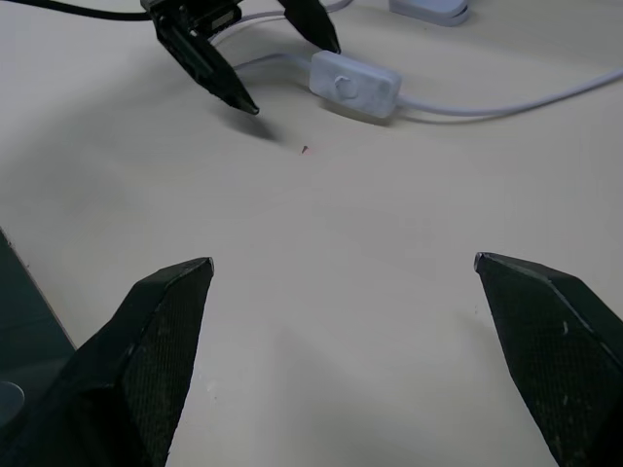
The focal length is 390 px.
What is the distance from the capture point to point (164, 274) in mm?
83

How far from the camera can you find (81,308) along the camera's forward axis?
7.68 inches

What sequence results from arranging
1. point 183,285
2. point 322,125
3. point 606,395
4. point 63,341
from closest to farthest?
1. point 606,395
2. point 183,285
3. point 63,341
4. point 322,125

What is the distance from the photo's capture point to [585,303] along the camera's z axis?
0.221 feet

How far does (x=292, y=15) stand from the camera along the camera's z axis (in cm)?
26.0

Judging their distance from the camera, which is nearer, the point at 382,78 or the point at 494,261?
the point at 494,261

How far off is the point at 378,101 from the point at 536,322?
18.6 cm

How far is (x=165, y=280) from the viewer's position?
78mm

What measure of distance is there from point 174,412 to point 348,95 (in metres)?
0.215

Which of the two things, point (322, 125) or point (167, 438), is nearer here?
point (167, 438)

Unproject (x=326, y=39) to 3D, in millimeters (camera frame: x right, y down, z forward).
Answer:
(14, -130, 256)

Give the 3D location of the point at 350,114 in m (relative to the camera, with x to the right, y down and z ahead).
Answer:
(0.029, -0.078, 0.251)

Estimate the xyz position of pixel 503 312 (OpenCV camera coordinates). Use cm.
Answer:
(4.6, 1.9, 8.9)

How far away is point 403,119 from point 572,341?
7.76 inches

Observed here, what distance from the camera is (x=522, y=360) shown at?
0.081 meters

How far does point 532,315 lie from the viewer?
0.077m

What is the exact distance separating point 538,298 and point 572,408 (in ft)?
0.066

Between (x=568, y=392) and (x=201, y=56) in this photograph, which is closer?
(x=568, y=392)

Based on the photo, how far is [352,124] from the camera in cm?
24.5

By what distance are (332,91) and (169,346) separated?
213mm

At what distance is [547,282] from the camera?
73 mm

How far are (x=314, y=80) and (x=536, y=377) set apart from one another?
221mm

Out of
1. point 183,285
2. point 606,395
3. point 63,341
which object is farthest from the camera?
point 63,341
